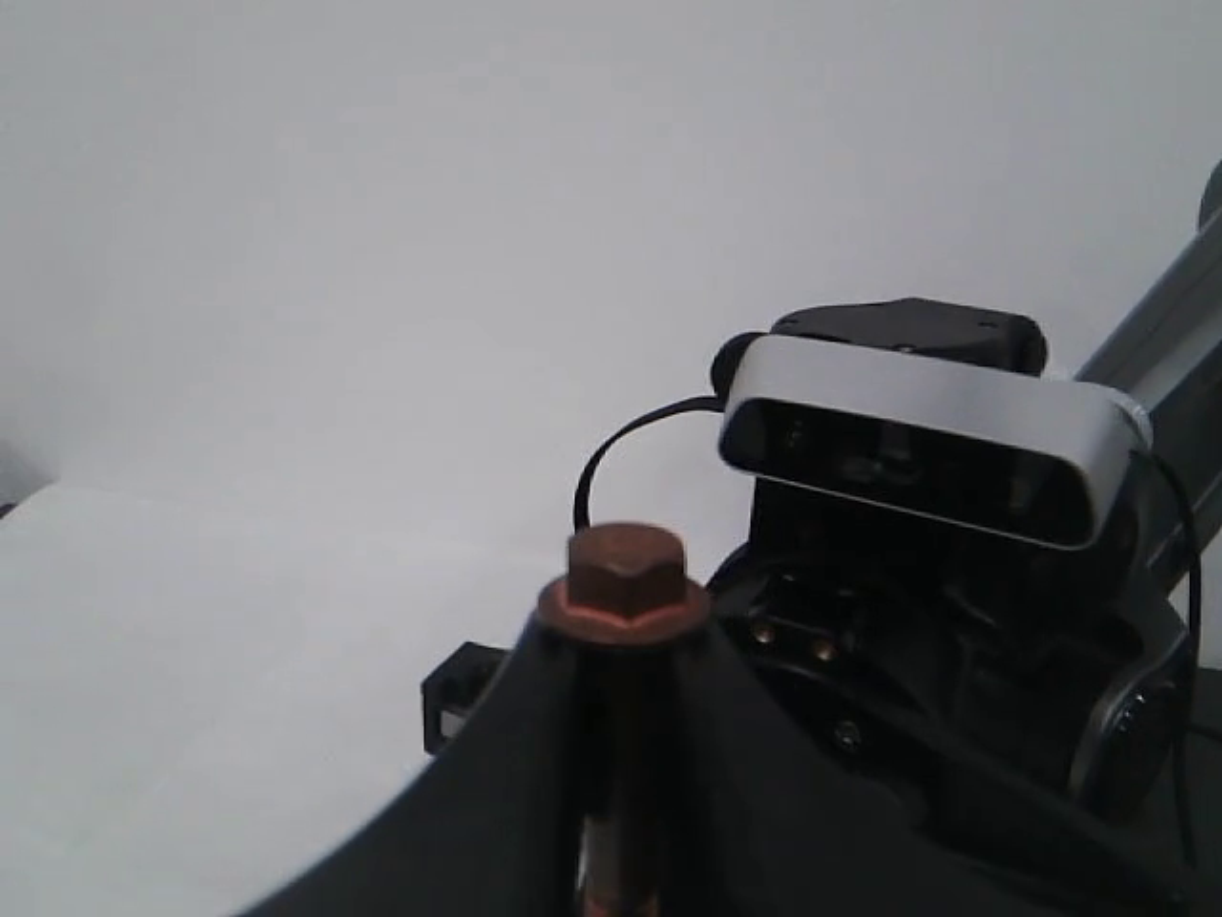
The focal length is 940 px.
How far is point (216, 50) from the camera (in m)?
0.66
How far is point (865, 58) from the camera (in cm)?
56.9
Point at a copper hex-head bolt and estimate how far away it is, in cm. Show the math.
Location: (625, 593)
Edge pixels: (622, 524), (622, 644)
Size in the image = 644 - 524 = 120 px
Physical size: about 1.3 cm
Depth = focal length * physical size / size in the image = 940 * 1.3 / 120 = 10.2 cm
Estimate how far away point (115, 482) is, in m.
0.79
